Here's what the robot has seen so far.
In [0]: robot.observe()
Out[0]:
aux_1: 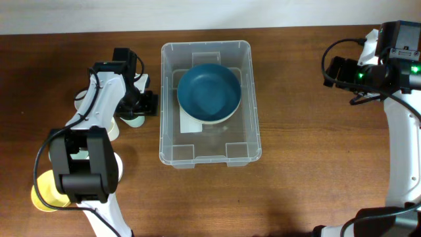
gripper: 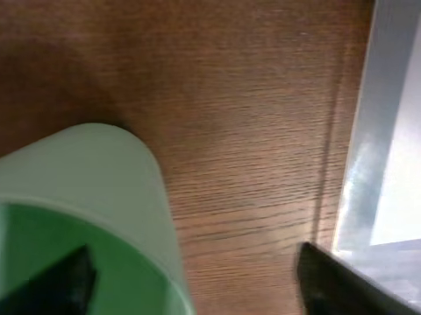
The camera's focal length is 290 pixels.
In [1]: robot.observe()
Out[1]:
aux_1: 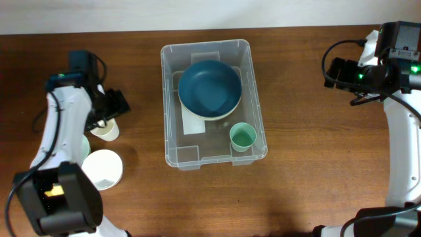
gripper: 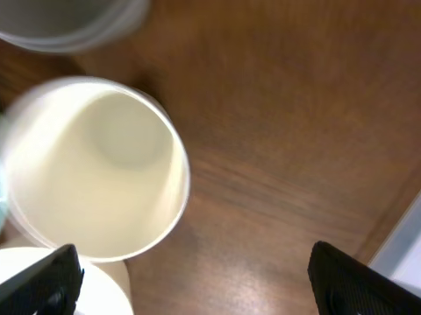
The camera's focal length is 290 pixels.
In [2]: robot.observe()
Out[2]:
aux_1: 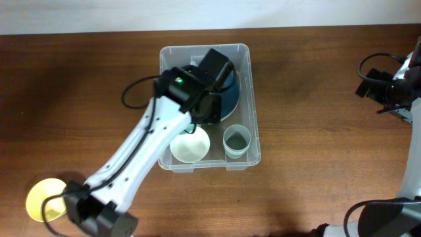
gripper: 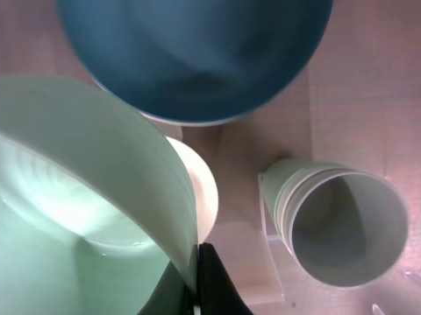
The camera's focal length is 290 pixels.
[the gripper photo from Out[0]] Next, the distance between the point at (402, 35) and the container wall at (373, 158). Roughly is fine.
My estimate is 6 centimetres.
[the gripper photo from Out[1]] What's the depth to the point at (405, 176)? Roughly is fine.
Around 23 centimetres.
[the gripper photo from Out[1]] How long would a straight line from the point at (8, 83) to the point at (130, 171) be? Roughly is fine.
Estimated: 10 centimetres.
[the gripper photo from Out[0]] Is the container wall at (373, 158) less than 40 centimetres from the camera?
Yep.
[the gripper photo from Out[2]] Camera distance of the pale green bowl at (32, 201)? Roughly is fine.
13 centimetres.
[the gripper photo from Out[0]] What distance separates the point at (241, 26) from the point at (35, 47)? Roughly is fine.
Estimated: 9 centimetres.
